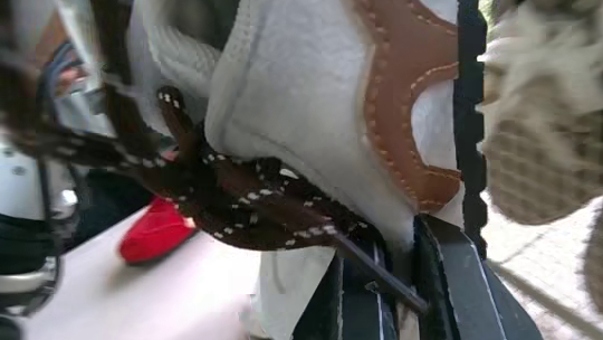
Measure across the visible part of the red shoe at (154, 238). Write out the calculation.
Real size ≈ 5.2 cm
Edges: (137, 221), (169, 253)
Size in pixels = sqrt((169 - 137)^2 + (253 - 221)^2) = 45 px
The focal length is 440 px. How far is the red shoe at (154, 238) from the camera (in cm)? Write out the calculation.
Depth = focal length * real size / size in pixels = 440 * 5.2 / 45 = 50.8 cm
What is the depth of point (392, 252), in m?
0.082
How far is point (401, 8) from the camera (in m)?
0.073
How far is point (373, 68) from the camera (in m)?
0.073
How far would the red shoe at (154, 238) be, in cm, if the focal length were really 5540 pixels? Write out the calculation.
Depth = focal length * real size / size in pixels = 5540 * 5.2 / 45 = 640.2 cm
